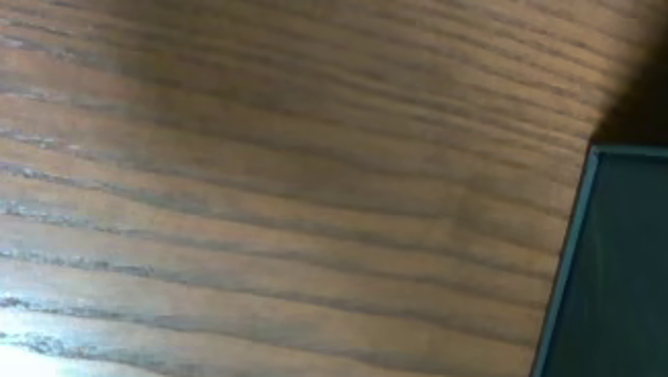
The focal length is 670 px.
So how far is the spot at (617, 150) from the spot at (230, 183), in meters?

0.123m

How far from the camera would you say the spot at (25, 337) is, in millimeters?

177mm

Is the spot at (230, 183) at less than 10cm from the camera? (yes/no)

no

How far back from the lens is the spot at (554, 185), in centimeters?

21.9cm

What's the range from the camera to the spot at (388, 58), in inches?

7.8in

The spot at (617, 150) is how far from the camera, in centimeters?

21.0cm

